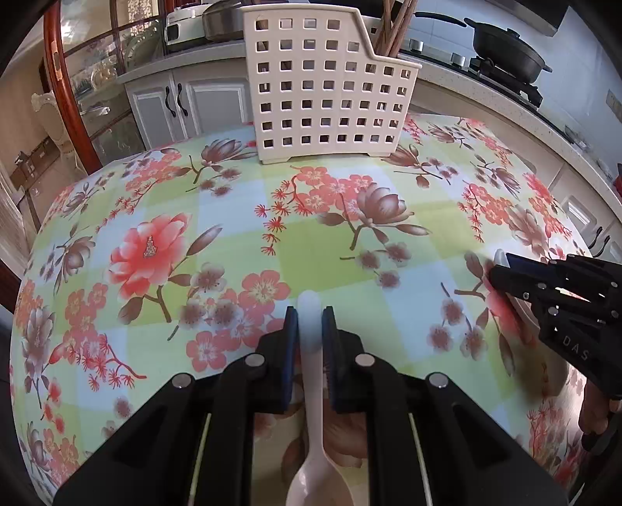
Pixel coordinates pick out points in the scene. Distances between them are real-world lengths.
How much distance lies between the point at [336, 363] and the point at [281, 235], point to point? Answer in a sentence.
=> Between the point at [336, 363] and the point at [281, 235], the distance is 4.1 inches.
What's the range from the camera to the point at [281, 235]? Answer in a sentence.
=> The point at [281, 235] appears at a camera distance of 6.5 inches.
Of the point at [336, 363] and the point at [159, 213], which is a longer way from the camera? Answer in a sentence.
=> Of the two, the point at [336, 363] and the point at [159, 213], the farther is the point at [159, 213].
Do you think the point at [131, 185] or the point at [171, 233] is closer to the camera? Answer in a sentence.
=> Between the point at [131, 185] and the point at [171, 233], the one that comes first in depth is the point at [171, 233].
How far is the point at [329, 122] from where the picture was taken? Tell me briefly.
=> The camera depth at the point at [329, 122] is 7.3 inches.
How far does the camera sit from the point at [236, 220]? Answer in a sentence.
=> From the lens, the point at [236, 220] is about 6.7 inches away.
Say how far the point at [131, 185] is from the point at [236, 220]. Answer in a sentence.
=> The point at [236, 220] lies at a distance from the point at [131, 185] of about 6.0 inches.
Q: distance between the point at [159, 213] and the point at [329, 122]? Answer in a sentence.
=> distance from the point at [159, 213] to the point at [329, 122] is roughly 6.6 inches
